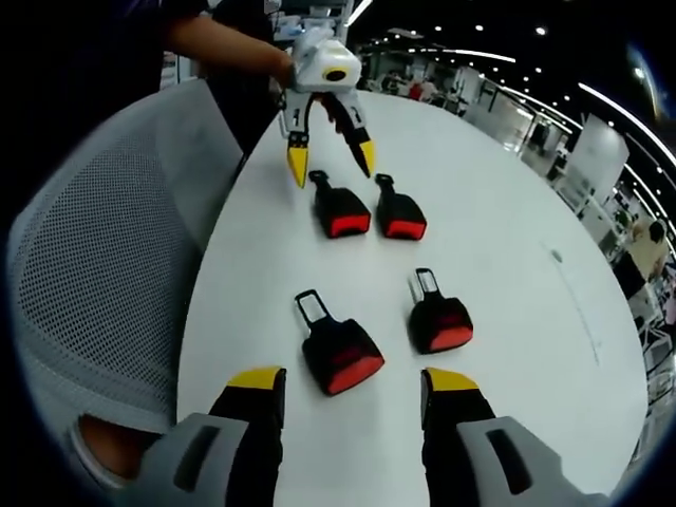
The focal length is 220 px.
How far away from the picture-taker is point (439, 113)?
1.104 metres

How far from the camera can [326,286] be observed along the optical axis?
0.713ft

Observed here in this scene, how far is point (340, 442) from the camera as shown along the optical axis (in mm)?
130

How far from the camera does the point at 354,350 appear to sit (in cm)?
15.2

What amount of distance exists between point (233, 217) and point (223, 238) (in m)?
0.039

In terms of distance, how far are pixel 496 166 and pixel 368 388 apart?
31.65 inches

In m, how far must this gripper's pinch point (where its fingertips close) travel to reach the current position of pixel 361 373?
0.029

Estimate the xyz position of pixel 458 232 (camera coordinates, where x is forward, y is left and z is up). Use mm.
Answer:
(304, -170, 44)

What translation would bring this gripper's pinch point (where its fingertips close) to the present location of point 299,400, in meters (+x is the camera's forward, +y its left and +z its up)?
(0.022, 0.039, -0.045)

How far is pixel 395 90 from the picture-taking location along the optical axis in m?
3.999

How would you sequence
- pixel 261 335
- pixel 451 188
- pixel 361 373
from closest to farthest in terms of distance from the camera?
pixel 361 373 < pixel 261 335 < pixel 451 188

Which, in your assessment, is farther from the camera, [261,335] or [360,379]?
[261,335]

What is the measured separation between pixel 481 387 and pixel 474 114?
196.9 cm

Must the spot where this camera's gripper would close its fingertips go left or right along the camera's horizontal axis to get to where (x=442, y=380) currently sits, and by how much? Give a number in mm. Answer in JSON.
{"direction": "right", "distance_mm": 40}

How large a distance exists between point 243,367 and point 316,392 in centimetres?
6.3

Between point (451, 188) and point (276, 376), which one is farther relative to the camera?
point (451, 188)

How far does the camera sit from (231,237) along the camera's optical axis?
0.793ft

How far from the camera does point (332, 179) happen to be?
0.346 meters

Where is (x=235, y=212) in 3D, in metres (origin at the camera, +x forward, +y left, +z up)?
(0.268, 0.146, 0.066)

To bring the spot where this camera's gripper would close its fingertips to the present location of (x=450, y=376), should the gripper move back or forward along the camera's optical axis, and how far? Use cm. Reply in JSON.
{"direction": "back", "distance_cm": 3.8}

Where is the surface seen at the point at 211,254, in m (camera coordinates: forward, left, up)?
(0.222, 0.151, 0.009)

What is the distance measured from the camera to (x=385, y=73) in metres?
3.918

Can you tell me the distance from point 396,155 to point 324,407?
48.2 cm

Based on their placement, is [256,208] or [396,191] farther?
[396,191]

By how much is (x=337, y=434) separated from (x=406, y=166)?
45.7cm

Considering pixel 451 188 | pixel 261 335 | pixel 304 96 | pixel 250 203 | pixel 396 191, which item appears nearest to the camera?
pixel 261 335

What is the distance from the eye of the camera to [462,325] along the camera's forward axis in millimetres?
174
